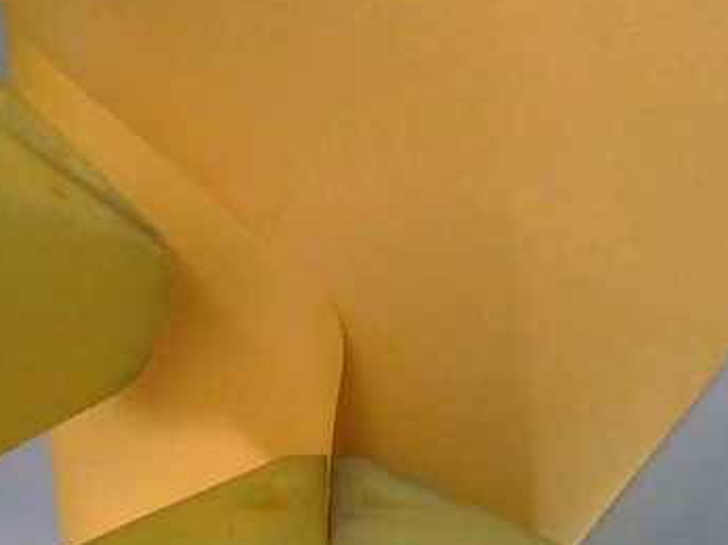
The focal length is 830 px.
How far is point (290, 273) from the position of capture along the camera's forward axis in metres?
0.10

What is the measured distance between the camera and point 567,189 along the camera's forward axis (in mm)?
85

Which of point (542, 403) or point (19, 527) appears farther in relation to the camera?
point (19, 527)

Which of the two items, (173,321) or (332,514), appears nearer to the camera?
(332,514)

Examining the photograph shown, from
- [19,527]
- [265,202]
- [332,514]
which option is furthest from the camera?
[19,527]

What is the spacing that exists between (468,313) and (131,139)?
5.0cm

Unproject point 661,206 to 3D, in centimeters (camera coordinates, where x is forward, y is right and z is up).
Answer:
(8.2, 2.9, 0.7)

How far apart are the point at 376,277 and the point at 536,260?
0.71 inches

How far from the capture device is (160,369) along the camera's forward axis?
10.7 centimetres

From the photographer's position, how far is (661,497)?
8.4cm

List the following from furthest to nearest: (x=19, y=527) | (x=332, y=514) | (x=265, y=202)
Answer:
1. (x=19, y=527)
2. (x=265, y=202)
3. (x=332, y=514)

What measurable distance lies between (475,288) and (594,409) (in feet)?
0.06

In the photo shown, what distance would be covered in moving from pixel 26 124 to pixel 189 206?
0.90 inches

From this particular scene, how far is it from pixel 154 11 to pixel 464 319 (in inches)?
2.21

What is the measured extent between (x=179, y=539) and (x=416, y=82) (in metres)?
0.05

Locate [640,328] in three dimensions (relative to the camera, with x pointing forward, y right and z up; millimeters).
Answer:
(84, 27, -5)

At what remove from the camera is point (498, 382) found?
0.09 m

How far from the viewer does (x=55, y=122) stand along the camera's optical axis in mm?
111

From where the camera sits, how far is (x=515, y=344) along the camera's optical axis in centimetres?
8.9

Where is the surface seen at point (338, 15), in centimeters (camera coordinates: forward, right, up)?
(9.4, -0.3, 3.0)

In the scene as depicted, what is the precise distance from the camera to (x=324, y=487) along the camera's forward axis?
84 mm

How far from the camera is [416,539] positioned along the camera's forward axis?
7.5 centimetres

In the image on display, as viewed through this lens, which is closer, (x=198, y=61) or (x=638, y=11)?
(x=638, y=11)
